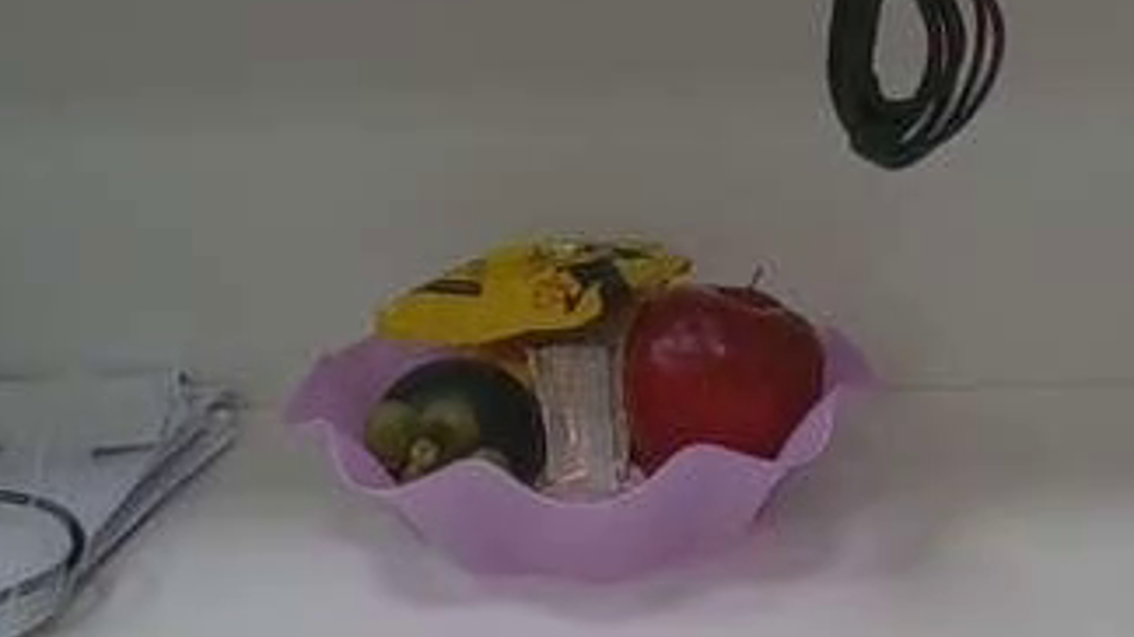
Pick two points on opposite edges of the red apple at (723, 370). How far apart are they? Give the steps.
True span ≈ 7.6 cm
Endpoints: (623, 382), (825, 359)
Span in the image = √((825 − 623)² + (382 − 359)²) = 203 px
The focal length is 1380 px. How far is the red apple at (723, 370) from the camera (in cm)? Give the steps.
Distance from the camera = focal length × true span ÷ span in the image = 1380 × 7.6 ÷ 203 = 51.7 cm
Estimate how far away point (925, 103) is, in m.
0.377
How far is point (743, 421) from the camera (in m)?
0.504
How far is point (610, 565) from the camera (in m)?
0.482
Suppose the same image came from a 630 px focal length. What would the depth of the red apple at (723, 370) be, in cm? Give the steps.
Distance from the camera = focal length × true span ÷ span in the image = 630 × 7.6 ÷ 203 = 23.6 cm
